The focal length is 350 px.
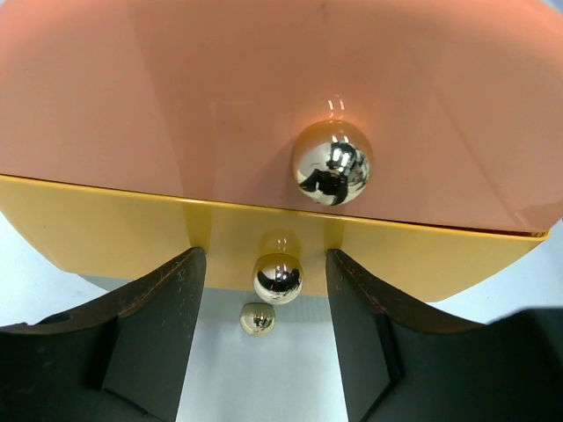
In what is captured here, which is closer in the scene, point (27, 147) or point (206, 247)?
point (27, 147)

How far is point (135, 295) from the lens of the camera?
0.091m

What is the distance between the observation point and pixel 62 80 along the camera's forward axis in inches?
3.91

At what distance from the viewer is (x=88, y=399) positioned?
0.064 m

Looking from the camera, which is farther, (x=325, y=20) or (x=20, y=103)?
(x=20, y=103)

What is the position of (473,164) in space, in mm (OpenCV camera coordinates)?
(66, -17, 114)

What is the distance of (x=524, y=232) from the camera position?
142 millimetres

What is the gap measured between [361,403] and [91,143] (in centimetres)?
11.5

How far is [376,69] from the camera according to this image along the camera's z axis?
9.1 cm

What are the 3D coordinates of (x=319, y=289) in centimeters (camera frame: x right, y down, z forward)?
(2.2, 3.8, 17.8)

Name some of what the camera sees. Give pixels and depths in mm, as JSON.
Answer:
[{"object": "larger chrome knob", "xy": [332, 163], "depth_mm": 98}, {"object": "yellow drawer", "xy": [106, 230], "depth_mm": 147}]

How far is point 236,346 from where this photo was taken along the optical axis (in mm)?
257

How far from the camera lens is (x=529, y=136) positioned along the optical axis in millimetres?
106

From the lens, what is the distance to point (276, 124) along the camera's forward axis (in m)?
0.105

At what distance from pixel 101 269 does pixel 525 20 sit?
0.189 metres

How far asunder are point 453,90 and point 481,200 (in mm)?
50

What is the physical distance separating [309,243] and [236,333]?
14.5 cm
